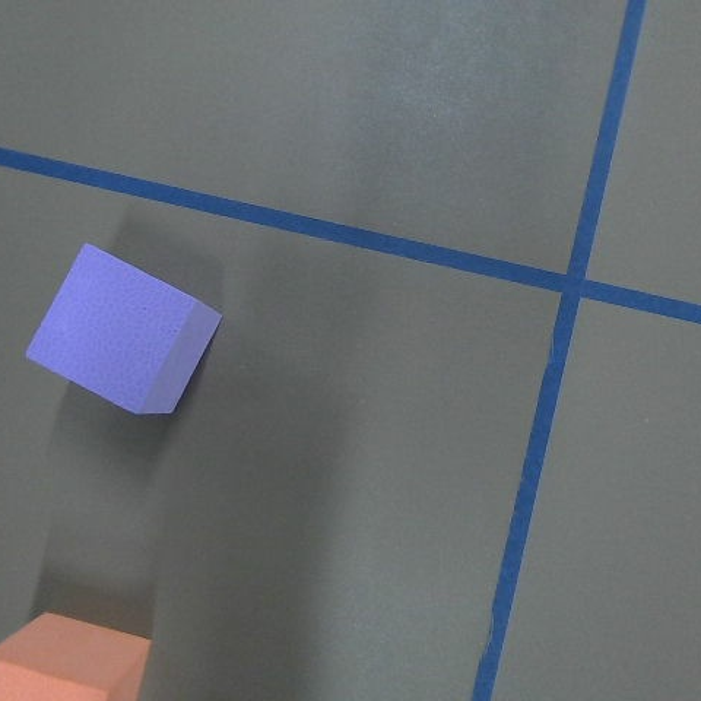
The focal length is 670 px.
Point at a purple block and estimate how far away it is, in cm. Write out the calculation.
Location: (120, 332)
Opposite edges: (54, 298), (192, 370)
Size in pixels = √((192 − 54)² + (370 − 298)²) = 156 px
Physical size ≈ 7.7 cm
Depth = focal length × physical size ÷ size in pixels = 670 × 7.7 ÷ 156 = 33.1 cm
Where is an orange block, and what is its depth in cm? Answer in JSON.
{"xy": [62, 657], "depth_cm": 32.4}
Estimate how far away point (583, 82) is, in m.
0.380
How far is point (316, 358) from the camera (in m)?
0.373
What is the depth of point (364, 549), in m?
0.365
